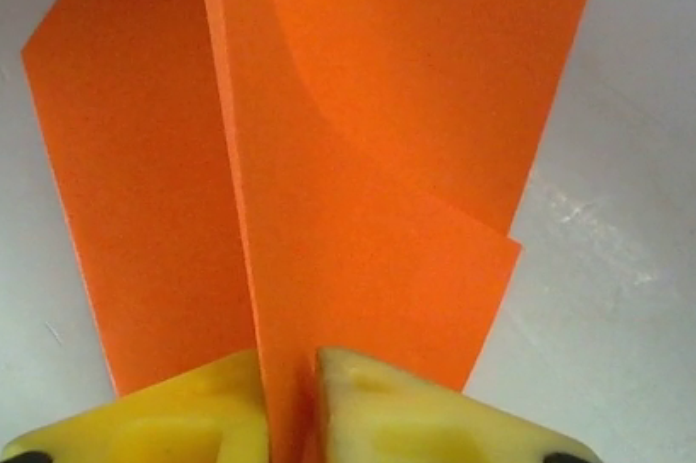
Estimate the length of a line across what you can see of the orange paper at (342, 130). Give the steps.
Real span ≈ 9.8 cm
Edges: (32, 41), (523, 182)
Apparent span = √((523 - 32)² + (182 - 41)²) = 511 px
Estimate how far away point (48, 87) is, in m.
0.128
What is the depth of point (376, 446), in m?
0.067
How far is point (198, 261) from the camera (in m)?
0.118
